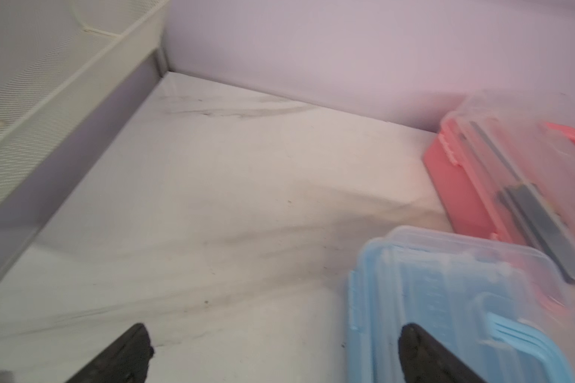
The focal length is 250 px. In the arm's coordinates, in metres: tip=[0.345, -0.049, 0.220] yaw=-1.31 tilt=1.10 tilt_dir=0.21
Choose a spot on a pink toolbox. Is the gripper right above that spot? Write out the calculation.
Pink toolbox: at (534, 183)
Where the gripper would land: (258, 371)
Error right in the image ≈ 0.304 m
Error up in the image ≈ 0.166 m
Image right, in the arm's axes = (cos(yaw), sin(yaw)) = (cos(-1.31), sin(-1.31)) = (0.258, -0.966)
Image up, in the arm's axes = (-sin(yaw), cos(yaw)) = (0.966, 0.258)
Move = error right · image right + error up · image up = 0.304 · (0.258, -0.966) + 0.166 · (0.966, 0.258) = (0.239, -0.251) m
Goal = tip + move = (0.345, -0.049) + (0.239, -0.251) = (0.584, -0.300) m
Distance to move = √(0.239² + (-0.251)²) = 0.347 m
Lined up (within 0.02 m)? 0.347 ≥ 0.02, so no
